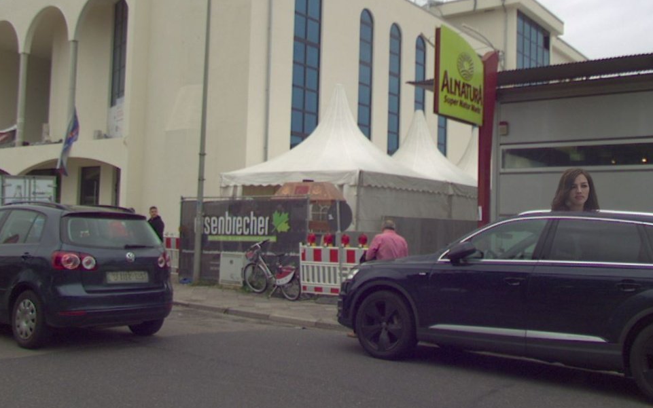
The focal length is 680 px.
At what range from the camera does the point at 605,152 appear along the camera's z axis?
50.4 feet

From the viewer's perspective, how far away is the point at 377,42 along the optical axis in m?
29.5

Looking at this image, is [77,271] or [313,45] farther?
[313,45]

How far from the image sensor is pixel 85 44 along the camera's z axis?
31.0 m

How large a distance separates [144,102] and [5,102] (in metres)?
17.8

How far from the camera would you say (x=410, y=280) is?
7524 millimetres

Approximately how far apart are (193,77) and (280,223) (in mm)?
11340

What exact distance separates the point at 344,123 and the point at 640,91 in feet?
27.5

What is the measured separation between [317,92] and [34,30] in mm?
14607

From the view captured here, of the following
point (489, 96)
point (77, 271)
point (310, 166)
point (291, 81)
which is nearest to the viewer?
point (77, 271)

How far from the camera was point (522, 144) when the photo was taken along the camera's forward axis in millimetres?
16454

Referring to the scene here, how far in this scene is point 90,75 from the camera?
3070 centimetres

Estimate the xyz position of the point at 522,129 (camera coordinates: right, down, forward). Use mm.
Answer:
(4721, -1761, 16449)

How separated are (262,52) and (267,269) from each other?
11620mm

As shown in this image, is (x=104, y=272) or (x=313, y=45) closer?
(x=104, y=272)

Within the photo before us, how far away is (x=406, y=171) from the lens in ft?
65.6

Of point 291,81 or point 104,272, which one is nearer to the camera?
point 104,272

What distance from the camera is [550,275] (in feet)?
21.5

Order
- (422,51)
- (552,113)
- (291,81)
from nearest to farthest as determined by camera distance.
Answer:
(552,113) < (291,81) < (422,51)

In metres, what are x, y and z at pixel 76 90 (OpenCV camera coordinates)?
(-11.64, -5.14, 31.09)

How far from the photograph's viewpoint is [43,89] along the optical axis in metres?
41.1

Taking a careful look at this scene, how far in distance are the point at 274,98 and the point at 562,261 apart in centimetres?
1831

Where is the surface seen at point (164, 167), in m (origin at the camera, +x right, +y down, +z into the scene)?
(-5.83, -1.27, 24.11)
